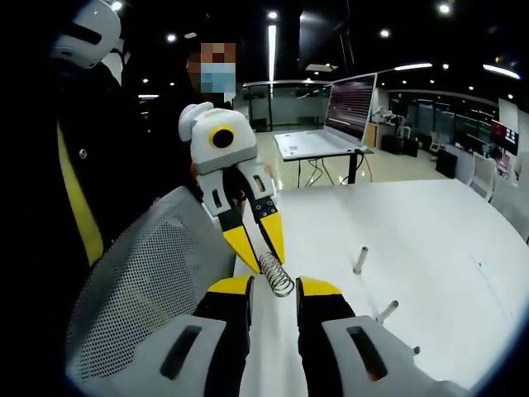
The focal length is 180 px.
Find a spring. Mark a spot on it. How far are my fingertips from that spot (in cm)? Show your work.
Where the fingertips would meet: at (275, 281), depth ≈ 12.5 cm
Spring: at (282, 284), depth ≈ 12.1 cm
Ahead = object depth - fingertip depth = 12.1 - 12.5 = -0.4 cm
Right of the fingertips ≈ 0.5 cm
Down from the fingertips ≈ 0.1 cm
Straight-line distance = sqrt(ahead^2 + right^2 + down^2) = sqrt((-0.4)^2 + 0.5^2 + 0.1^2) = 0.6 cm
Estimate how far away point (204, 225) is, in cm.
29.4
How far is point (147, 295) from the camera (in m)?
0.144
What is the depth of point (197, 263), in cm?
25.0
